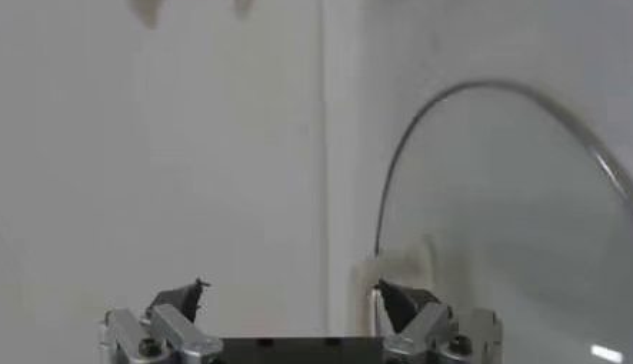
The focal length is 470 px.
<question>What's the z-distance of the spot at column 592, row 92 from the camera?
A) 2 inches B) 8 inches C) 4 inches</question>
<answer>B</answer>
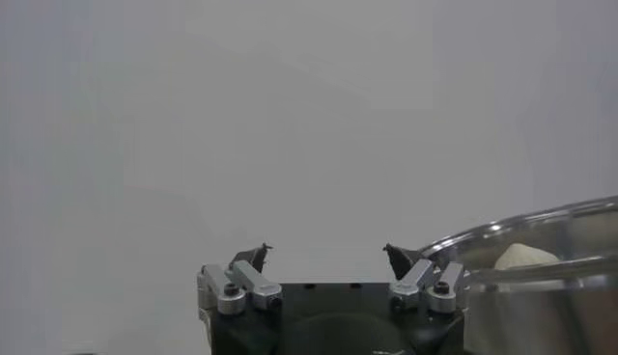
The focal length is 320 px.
<question>What's the z-distance of the spot at column 541, row 207 from the camera?
A) 7 inches B) 14 inches C) 28 inches D) 57 inches</question>
<answer>C</answer>
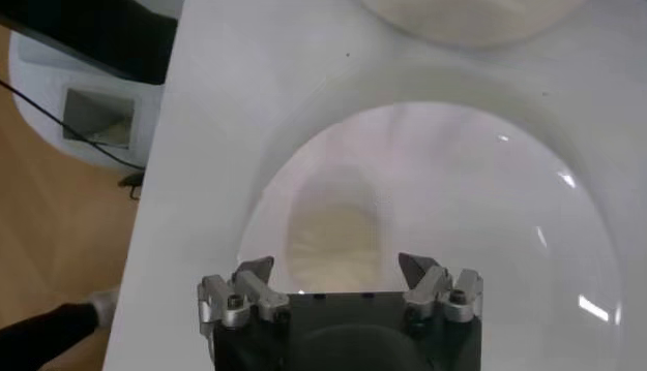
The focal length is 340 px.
<question>What's the z-distance of the spot at column 330, row 121 from the camera?
A) 12 inches B) 8 inches</question>
<answer>A</answer>
